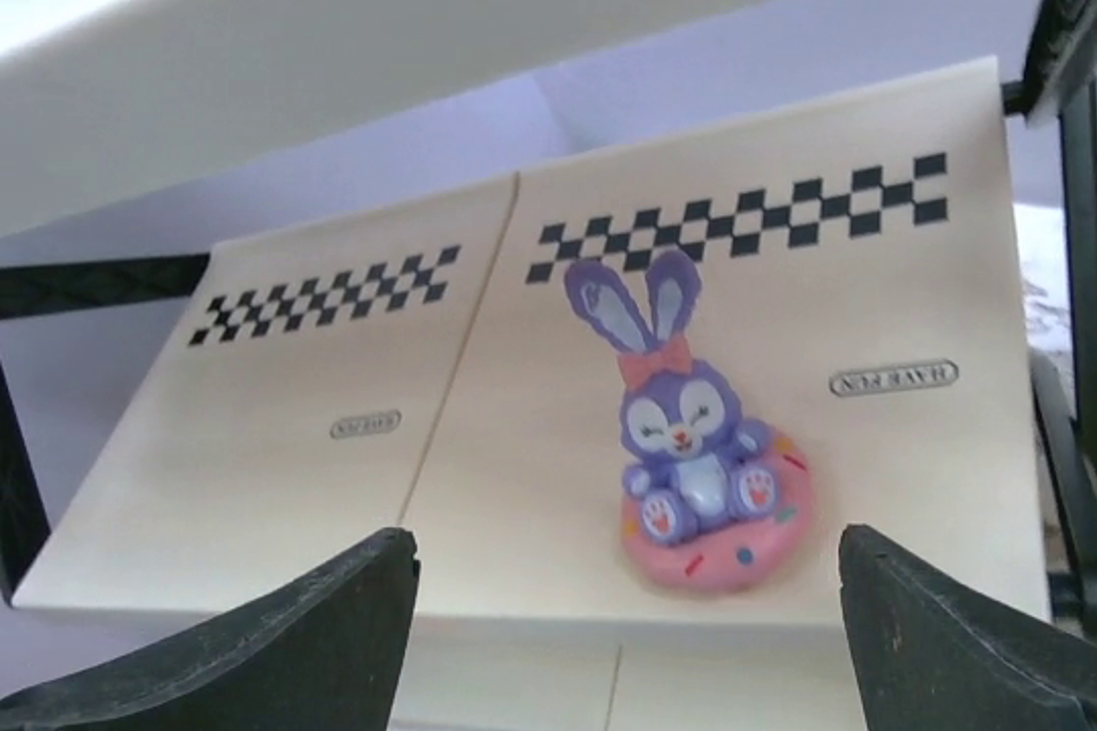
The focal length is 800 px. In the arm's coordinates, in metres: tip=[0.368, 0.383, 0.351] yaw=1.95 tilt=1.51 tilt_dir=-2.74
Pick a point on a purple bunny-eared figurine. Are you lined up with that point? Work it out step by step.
Purple bunny-eared figurine: pixel (699, 479)
Going straight down, the gripper lands at: (768, 709)
Error right in the picture ≈ -0.007 m
Error up in the picture ≈ 0.059 m
Picture right, in the arm's axes = (cos(yaw), sin(yaw)) = (cos(1.95), sin(1.95)) = (-0.370, 0.929)
Picture up, in the arm's axes = (-sin(yaw), cos(yaw)) = (-0.929, -0.370)
Move = error right * picture right + error up * picture up = -0.007 * (-0.370, 0.929) + 0.059 * (-0.929, -0.370) = (-0.052, -0.028) m
New position = tip + move = (0.368, 0.383) + (-0.052, -0.028) = (0.316, 0.355) m
Length of the move = sqrt((-0.052)^2 + (-0.028)^2) = 0.059 m
Lined up (within 0.02 m)? 0.059 >= 0.02, so no
